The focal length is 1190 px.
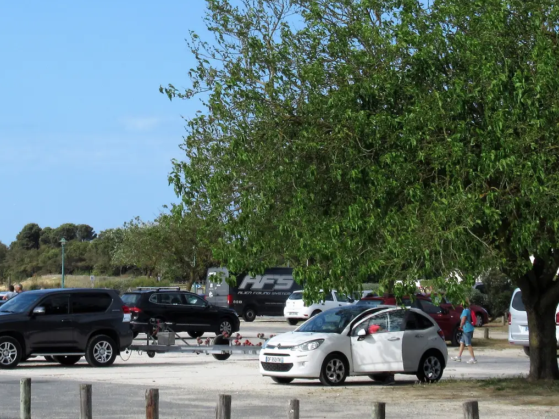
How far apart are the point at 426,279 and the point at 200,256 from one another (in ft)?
180

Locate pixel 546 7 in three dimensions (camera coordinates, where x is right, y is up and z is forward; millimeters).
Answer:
(4411, 3343, 19548)

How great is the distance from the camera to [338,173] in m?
19.0

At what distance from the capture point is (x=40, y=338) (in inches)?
1095

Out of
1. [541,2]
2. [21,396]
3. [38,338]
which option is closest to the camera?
[21,396]

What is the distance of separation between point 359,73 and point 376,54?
43cm

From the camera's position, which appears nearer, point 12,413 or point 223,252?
point 12,413

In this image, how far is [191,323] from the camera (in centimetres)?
3972

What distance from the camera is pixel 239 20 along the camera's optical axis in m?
21.3

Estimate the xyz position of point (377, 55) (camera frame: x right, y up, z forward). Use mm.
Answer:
(1646, 2586, 19917)

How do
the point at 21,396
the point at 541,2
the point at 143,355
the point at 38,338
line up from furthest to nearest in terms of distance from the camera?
the point at 143,355 > the point at 38,338 > the point at 541,2 > the point at 21,396

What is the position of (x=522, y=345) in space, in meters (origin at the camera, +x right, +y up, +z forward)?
(6.74, -3.77, 33.32)

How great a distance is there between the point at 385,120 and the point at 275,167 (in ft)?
7.32

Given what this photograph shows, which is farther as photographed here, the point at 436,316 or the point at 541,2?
the point at 436,316

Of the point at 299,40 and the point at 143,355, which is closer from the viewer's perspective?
the point at 299,40

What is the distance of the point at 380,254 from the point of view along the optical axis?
744 inches

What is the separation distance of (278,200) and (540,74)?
5135 millimetres

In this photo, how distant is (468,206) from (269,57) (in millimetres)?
4914

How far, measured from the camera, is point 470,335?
3138 centimetres

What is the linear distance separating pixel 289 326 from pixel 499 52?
33.9 metres

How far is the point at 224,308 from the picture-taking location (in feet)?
135

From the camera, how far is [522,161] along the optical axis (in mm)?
18025

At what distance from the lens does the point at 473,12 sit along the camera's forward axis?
1952 cm
